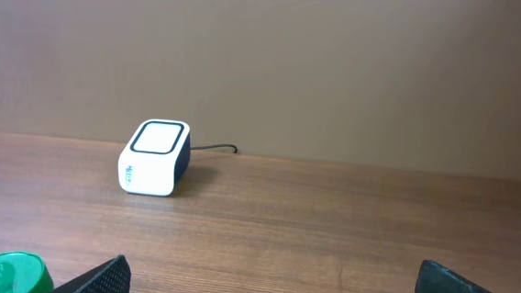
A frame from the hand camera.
alignment move for the green packet at [17, 281]? Roughly is fine. Left by 18 centimetres, down by 9 centimetres
Compute the distance along the gripper's forward axis from the finger tips to the green packet at [17, 281]. Roughly is fine. 8 centimetres
